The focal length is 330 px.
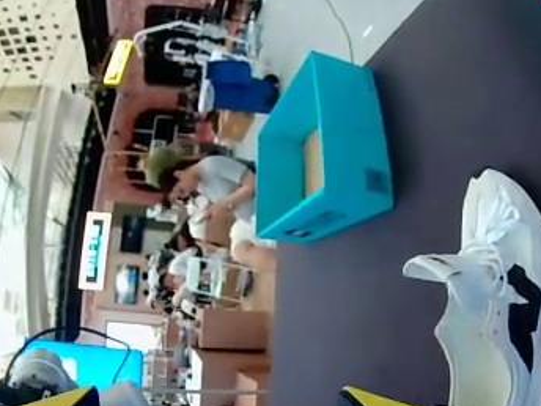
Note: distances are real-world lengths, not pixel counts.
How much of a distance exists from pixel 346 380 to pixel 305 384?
0.636 feet

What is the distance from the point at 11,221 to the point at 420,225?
20.572ft

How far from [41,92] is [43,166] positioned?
151.6cm

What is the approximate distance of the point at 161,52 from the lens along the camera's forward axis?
542.9 cm

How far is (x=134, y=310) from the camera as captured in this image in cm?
570.0

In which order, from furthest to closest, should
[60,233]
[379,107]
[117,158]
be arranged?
[117,158] → [60,233] → [379,107]

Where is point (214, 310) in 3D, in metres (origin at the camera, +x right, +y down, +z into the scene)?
(-0.517, 1.006, 2.955)

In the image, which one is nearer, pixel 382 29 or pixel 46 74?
pixel 382 29

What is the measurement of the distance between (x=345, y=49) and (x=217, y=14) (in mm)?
3712

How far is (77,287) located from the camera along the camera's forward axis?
5.61 metres

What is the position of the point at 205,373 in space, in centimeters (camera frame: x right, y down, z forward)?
(-51.1, 137.9, 239.6)

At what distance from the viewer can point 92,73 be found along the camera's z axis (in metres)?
5.91

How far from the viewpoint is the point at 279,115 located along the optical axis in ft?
2.67

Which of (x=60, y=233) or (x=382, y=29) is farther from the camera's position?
(x=60, y=233)

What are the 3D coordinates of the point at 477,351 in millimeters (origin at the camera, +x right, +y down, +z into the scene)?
(213, 131, 259)

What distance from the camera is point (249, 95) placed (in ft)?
11.85

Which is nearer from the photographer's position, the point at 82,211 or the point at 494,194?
the point at 494,194

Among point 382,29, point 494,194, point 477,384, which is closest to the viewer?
point 477,384

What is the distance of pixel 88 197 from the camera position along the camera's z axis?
20.271 feet

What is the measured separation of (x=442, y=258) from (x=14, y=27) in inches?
272.27

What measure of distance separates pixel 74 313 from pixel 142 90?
15.961ft

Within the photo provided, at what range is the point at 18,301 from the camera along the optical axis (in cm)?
438.9

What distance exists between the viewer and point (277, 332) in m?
0.96
